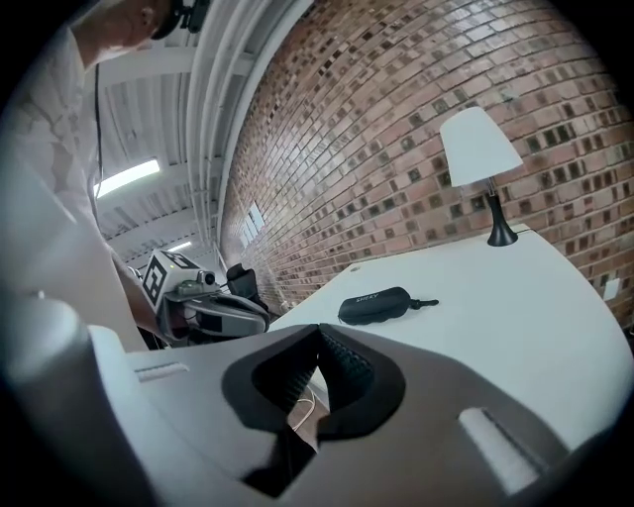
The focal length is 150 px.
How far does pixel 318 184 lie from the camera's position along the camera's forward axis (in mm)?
818

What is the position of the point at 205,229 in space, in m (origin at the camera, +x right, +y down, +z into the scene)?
(-2.915, -0.585, 3.303)

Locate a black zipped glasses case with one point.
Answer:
(376, 305)

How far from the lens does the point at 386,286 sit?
428mm

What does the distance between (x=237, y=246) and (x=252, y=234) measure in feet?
3.79

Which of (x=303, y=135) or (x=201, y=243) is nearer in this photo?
(x=303, y=135)

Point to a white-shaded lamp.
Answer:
[480, 149]

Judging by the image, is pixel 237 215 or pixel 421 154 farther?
pixel 237 215

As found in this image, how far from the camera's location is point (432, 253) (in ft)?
1.57

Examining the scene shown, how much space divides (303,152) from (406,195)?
0.64 meters

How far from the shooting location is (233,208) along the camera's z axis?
6.957 ft

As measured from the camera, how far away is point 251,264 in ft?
8.16

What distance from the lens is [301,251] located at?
3.906 ft

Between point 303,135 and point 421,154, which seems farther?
point 303,135

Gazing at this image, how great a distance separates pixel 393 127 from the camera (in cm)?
44.2

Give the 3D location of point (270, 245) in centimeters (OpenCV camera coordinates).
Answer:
(-51.4, -7.4, 156.1)

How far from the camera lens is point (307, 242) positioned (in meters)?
1.09

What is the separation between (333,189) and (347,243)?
0.996 feet

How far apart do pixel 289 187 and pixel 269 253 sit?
882 mm
